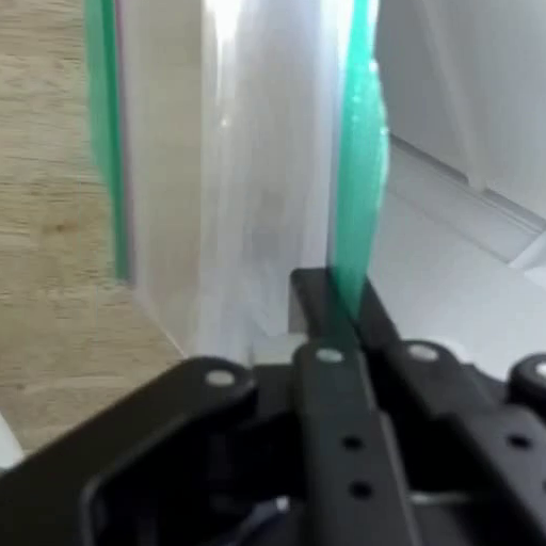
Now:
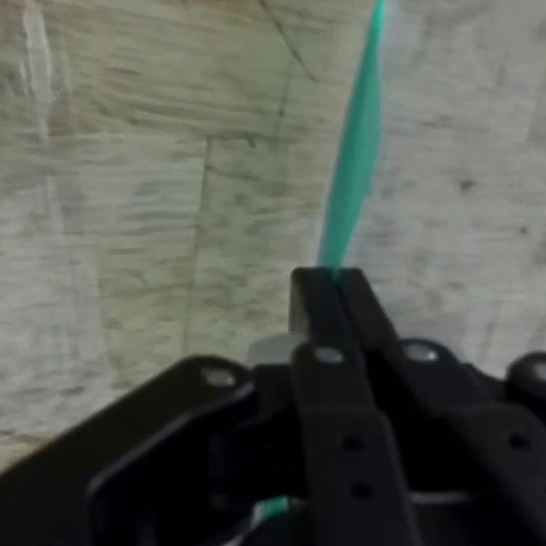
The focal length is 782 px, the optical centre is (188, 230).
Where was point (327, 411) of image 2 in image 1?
on the gripper
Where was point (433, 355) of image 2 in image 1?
on the gripper
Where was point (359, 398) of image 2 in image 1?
on the gripper
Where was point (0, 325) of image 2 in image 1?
out of view
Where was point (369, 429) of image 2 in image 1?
on the gripper
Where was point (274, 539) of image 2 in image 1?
on the gripper
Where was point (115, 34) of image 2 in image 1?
out of view
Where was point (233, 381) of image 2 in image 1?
on the gripper
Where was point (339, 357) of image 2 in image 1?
on the gripper
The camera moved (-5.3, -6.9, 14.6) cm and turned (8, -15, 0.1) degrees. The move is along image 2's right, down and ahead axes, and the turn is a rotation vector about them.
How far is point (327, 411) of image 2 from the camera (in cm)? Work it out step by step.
In image 1: it moves with the camera, so can't triangulate
Estimated depth: about 10.5 cm
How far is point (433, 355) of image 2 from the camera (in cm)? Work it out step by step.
In image 1: it moves with the camera, so can't triangulate
Estimated depth: about 12.7 cm
